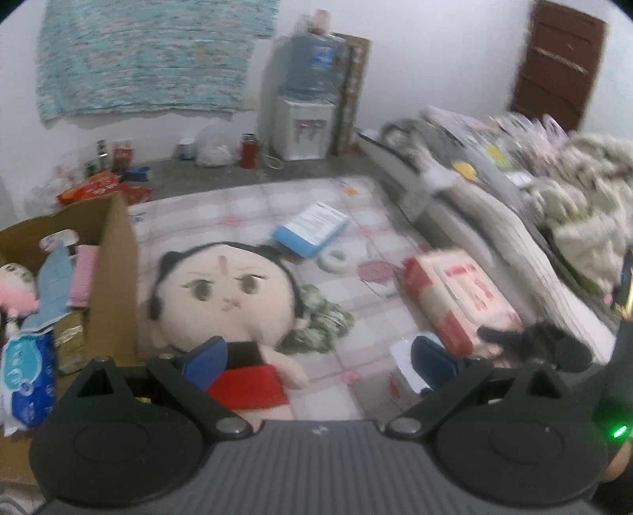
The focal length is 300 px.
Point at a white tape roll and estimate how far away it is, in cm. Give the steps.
Location: (332, 260)
Edge pixels: (318, 257), (348, 263)
Size in pixels = sqrt((348 - 318)^2 + (263 - 257)^2) = 31 px
Physical size ≈ 4.6 cm
Depth = focal length * physical size / size in pixels = 300 * 4.6 / 31 = 44.5 cm
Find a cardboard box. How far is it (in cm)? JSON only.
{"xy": [99, 222], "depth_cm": 35.1}
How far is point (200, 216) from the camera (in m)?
0.49
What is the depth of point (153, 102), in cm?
123.3
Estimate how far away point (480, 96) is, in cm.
190.7
